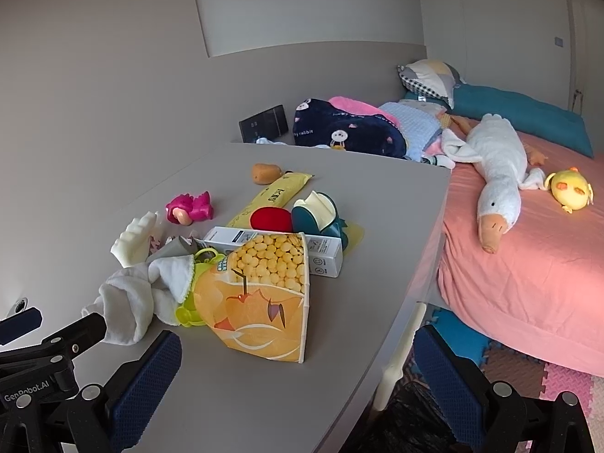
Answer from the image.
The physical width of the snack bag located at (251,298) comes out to 9 cm.
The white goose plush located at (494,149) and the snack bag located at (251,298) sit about 103 cm from each other.
